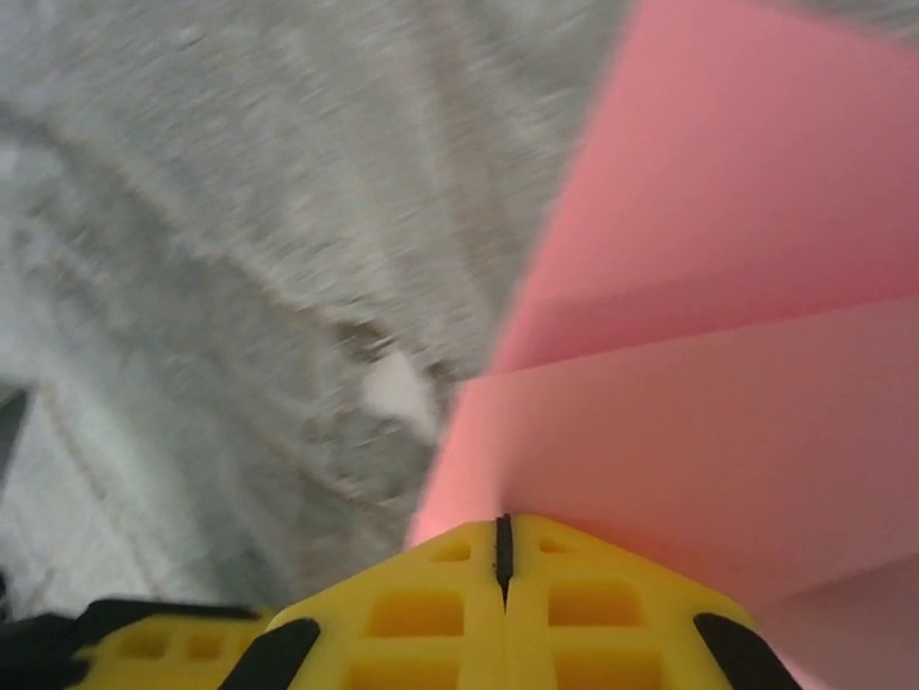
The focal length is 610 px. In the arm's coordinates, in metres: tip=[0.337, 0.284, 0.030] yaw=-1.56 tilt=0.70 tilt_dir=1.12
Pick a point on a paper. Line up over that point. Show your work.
Paper: pixel (737, 385)
Going straight down, the gripper lands at: (556, 512)
Gap right in the image ≈ 0.033 m
Gap up in the image ≈ 0.032 m
Image right, in the arm's axes = (cos(yaw), sin(yaw)) = (cos(-1.56), sin(-1.56)) = (0.011, -1.000)
Image up, in the arm's axes = (-sin(yaw), cos(yaw)) = (1.000, 0.011)
Move = gap right × image right + gap up × image up = 0.033 × (0.011, -1.000) + 0.032 × (1.000, 0.011) = (0.032, -0.033) m
Target = tip + move = (0.337, 0.284) + (0.032, -0.033) = (0.369, 0.251) m
Distance to move = √(0.032² + (-0.033)²) = 0.046 m
Lined up before the move (within 0.02 m)? 0.046 ≥ 0.02, so no
